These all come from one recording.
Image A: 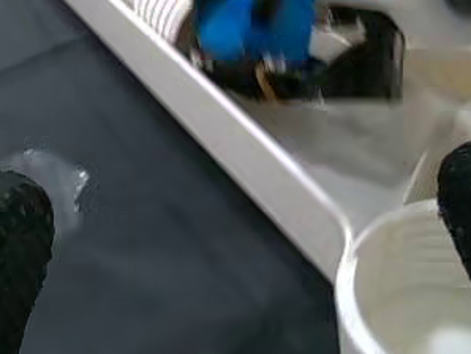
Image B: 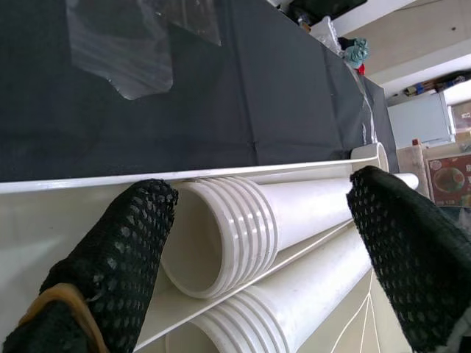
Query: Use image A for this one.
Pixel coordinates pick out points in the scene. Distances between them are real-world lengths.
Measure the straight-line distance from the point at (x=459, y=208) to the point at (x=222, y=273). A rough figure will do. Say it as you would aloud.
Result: thirteen centimetres
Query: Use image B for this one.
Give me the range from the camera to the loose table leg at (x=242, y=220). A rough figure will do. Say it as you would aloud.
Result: twelve centimetres
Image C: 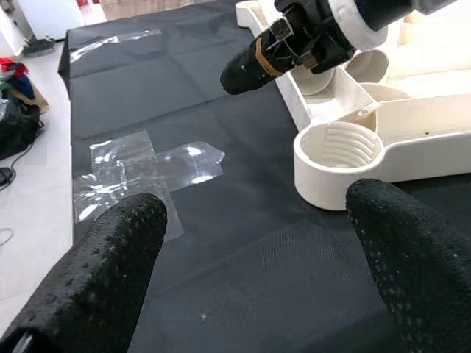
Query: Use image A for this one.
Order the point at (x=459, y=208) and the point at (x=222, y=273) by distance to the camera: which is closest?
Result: the point at (x=459, y=208)
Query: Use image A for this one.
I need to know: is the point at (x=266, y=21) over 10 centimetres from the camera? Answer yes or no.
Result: yes
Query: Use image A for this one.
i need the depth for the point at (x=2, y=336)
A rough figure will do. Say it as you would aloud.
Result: eight centimetres
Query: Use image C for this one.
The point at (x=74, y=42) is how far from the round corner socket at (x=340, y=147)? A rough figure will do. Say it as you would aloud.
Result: sixty-three centimetres
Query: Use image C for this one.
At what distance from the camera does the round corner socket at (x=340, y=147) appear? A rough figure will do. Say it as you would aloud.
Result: twenty-three centimetres
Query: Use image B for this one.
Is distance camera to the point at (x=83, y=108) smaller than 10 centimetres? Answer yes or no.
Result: no
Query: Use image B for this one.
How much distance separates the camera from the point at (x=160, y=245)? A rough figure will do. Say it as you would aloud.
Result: nine centimetres
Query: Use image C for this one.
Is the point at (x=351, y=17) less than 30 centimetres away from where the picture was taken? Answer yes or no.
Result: yes
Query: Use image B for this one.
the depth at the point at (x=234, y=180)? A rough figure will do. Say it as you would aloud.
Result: thirteen centimetres
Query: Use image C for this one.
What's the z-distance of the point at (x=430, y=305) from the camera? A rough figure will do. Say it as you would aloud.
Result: six centimetres
